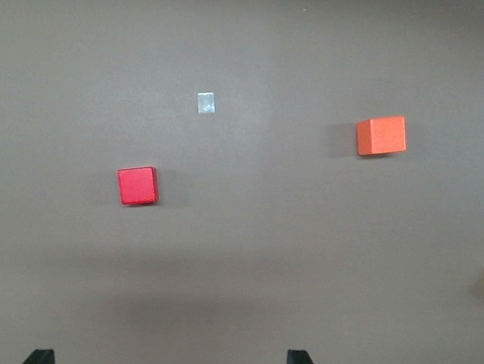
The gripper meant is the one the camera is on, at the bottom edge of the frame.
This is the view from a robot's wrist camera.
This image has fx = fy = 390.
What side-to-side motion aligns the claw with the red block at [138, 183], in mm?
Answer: Left: 71 mm
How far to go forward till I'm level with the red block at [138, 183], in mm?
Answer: 387 mm
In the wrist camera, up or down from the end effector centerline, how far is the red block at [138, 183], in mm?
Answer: Up: 66 mm
